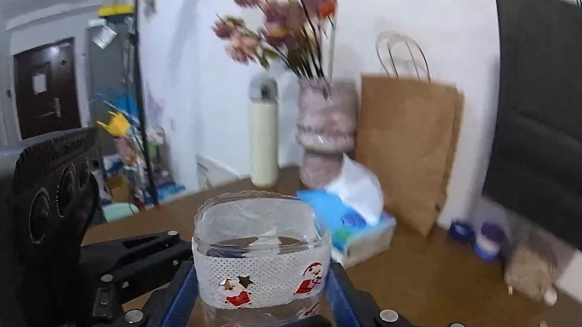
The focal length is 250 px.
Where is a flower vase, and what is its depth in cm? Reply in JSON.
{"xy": [327, 116], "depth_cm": 46.3}
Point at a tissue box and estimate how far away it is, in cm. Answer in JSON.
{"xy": [357, 240], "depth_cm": 31.5}
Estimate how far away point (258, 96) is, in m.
0.485
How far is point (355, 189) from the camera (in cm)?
36.1
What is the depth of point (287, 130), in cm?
72.8
